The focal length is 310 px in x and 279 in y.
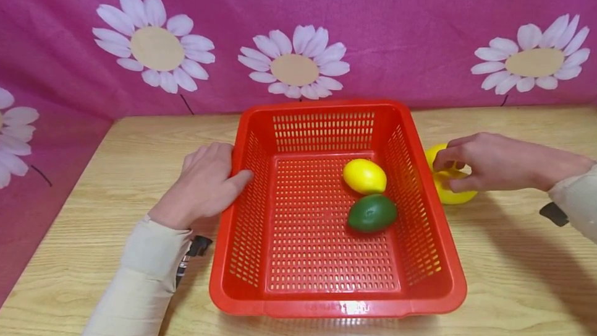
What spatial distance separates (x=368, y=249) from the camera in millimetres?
448

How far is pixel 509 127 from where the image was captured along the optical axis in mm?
589

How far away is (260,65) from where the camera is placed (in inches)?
20.44

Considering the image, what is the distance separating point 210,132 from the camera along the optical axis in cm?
63.3

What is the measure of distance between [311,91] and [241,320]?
42.7cm

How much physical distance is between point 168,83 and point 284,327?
48.3cm

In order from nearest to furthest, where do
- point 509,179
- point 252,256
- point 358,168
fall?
point 509,179 < point 252,256 < point 358,168

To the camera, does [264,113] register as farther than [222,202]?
Yes

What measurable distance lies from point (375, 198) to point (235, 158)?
21.0 centimetres

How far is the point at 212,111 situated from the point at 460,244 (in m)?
0.532

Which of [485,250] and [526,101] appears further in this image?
[526,101]

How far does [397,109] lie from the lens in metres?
0.485

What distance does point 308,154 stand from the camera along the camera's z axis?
0.571 m

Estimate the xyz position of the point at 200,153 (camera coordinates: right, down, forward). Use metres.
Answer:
(-0.139, -0.023, 0.438)

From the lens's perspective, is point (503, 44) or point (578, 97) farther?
point (578, 97)

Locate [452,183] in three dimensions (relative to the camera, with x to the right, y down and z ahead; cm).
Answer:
(20.7, 2.4, 41.4)

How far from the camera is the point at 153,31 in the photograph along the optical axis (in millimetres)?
485

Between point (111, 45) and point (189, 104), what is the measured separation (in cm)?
17.3

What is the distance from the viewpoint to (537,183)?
33.6 centimetres

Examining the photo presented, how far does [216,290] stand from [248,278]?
0.238 feet

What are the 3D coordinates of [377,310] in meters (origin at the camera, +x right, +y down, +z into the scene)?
(0.079, 0.157, 0.305)

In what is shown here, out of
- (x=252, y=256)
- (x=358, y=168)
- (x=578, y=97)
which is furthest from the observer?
(x=578, y=97)

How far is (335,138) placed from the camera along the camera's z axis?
1.856 ft
